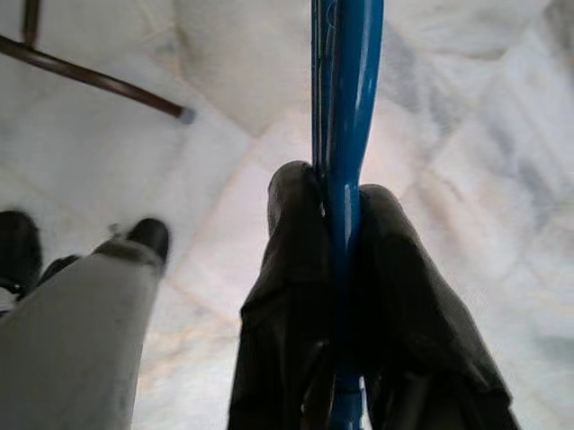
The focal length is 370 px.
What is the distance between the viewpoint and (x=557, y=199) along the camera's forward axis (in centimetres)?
78.9

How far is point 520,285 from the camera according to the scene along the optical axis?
2.572ft

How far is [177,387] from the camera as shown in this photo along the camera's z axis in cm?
62.3

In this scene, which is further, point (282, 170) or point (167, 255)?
point (167, 255)

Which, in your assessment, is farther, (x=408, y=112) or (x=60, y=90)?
(x=408, y=112)

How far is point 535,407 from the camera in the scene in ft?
2.684

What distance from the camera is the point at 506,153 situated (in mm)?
754

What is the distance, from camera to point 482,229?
29.45 inches

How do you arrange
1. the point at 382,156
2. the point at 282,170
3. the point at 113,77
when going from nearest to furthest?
1. the point at 282,170
2. the point at 113,77
3. the point at 382,156

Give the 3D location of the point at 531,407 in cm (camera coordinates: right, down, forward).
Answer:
(54.3, 42.7, 81.6)

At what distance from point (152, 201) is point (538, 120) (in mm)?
802

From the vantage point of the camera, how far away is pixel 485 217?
74.8cm

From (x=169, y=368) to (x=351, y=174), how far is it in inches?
25.48

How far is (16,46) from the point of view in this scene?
0.458 meters

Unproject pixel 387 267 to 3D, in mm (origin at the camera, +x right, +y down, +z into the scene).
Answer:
(17, 9, 61)

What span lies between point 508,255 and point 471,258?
9.2cm

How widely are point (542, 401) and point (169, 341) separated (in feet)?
2.687
